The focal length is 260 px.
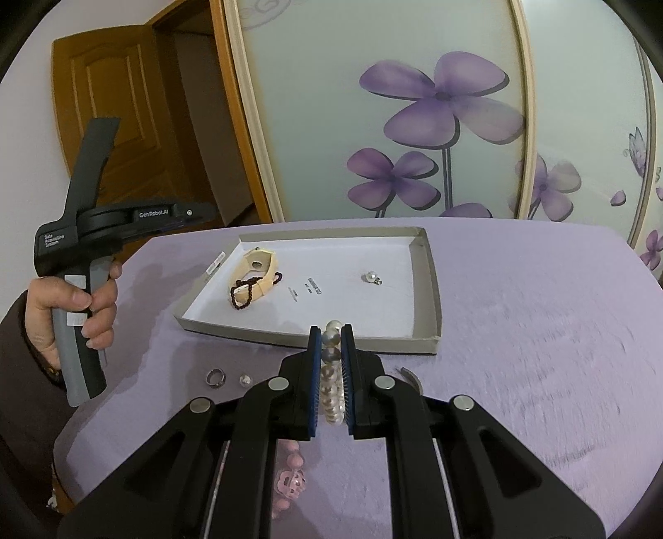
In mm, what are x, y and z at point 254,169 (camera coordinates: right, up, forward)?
(-240, 313, 738)

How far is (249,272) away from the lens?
352 mm

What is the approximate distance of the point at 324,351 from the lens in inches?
4.60

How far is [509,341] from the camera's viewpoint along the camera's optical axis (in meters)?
0.197

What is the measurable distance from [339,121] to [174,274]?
565mm

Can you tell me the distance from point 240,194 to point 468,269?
248.1 centimetres

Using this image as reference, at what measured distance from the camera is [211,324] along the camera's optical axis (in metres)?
0.248

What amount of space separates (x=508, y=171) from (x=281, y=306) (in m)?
0.736

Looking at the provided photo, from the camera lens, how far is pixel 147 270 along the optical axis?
435mm

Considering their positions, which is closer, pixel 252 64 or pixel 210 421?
pixel 210 421

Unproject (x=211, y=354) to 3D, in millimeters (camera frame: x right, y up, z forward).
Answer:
(-130, -94, 247)

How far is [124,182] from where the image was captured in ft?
3.317

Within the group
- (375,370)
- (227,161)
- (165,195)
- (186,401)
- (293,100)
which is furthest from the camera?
(227,161)

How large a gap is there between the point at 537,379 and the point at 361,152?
2.223ft

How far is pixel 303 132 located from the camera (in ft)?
2.170

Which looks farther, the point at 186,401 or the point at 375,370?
the point at 186,401

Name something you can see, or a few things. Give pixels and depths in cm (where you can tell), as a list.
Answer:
- dark red bead string [244, 292]
- pink bead bracelet [290, 476]
- white pearl bracelet [331, 365]
- silver ring [215, 377]
- cream bracelet [264, 270]
- loose pearl earring [245, 379]: 21.4 cm

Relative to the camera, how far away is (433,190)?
0.691 m
